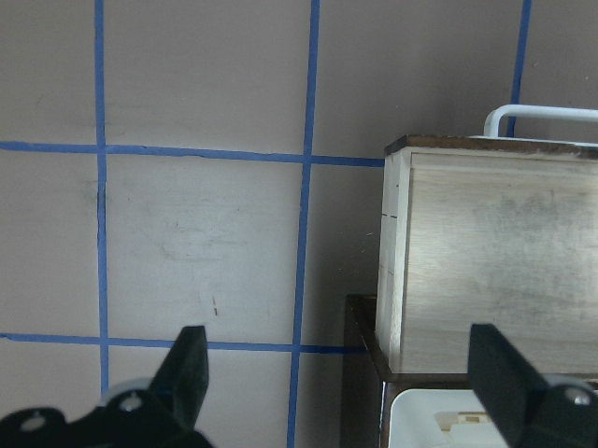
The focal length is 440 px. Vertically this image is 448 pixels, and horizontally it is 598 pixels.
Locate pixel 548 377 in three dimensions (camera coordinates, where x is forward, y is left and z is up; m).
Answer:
(0.416, -0.231, -0.148)

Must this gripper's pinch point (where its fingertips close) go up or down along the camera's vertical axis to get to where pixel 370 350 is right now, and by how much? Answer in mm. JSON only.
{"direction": "down", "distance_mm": 73}

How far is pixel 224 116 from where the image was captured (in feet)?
1.64

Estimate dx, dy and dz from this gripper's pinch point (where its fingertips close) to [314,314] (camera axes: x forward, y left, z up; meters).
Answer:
(0.377, 0.002, -0.074)

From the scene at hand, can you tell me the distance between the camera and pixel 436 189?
40.7cm

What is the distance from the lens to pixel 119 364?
53.8 cm

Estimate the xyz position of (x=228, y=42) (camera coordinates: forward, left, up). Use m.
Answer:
(0.488, 0.087, 0.202)

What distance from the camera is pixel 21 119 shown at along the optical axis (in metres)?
0.49

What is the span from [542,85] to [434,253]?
0.26 meters

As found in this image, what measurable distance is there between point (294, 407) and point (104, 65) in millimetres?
466

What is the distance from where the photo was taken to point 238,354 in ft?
1.77

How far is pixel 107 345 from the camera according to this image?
53.4 centimetres

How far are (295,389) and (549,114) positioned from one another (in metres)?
0.41

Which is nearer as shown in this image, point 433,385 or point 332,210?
point 433,385

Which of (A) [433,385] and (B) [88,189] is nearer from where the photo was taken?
(A) [433,385]

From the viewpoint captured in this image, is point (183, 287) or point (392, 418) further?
point (183, 287)

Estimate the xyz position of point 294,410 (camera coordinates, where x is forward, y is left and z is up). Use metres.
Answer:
(0.553, 0.015, -0.238)

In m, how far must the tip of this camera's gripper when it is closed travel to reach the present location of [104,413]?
0.09

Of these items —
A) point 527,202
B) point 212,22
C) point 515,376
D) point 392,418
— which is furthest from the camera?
point 212,22

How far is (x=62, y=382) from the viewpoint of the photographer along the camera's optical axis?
0.54 metres

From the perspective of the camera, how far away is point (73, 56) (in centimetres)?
48.5

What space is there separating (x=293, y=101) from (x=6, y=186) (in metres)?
0.35

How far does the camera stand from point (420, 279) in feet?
1.34

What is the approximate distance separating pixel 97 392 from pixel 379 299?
15.02 inches

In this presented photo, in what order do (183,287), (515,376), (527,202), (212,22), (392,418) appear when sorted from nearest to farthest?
(515,376), (392,418), (527,202), (212,22), (183,287)

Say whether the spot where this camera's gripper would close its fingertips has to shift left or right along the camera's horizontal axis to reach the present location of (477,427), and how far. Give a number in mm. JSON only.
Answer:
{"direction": "right", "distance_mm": 101}

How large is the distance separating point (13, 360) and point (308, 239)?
1.286 feet
